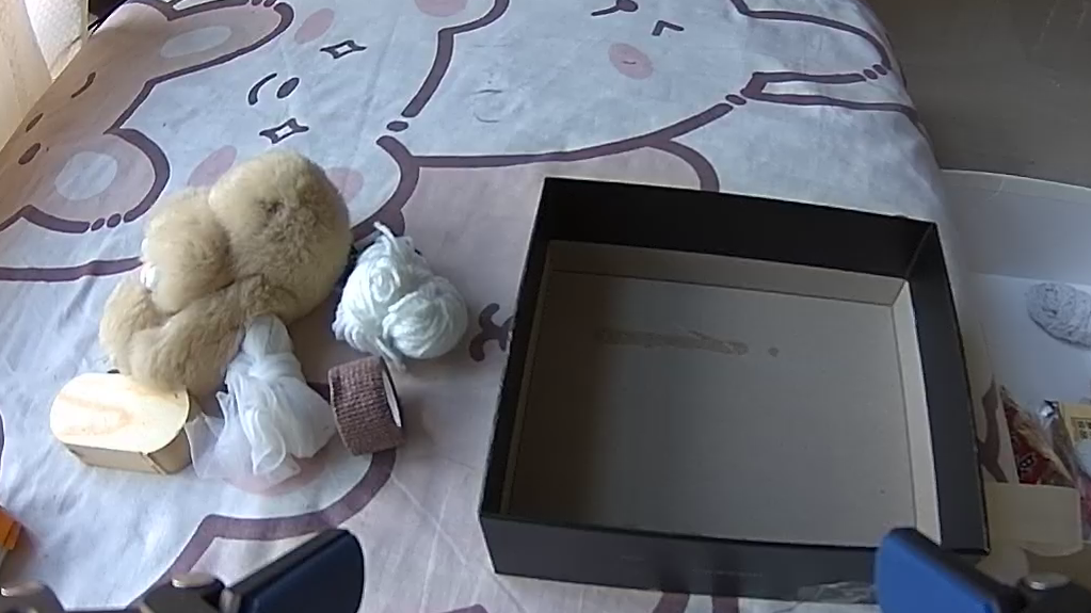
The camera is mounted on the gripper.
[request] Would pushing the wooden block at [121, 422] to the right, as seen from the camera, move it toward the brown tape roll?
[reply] yes
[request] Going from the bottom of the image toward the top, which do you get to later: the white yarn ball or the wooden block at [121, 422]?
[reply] the white yarn ball
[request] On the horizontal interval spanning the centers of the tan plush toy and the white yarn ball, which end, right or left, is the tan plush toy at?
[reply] left
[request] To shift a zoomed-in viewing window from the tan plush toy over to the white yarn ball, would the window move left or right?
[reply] right
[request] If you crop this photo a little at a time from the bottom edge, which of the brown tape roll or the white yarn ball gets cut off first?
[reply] the brown tape roll
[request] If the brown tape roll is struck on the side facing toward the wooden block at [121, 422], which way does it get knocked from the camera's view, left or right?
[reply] right
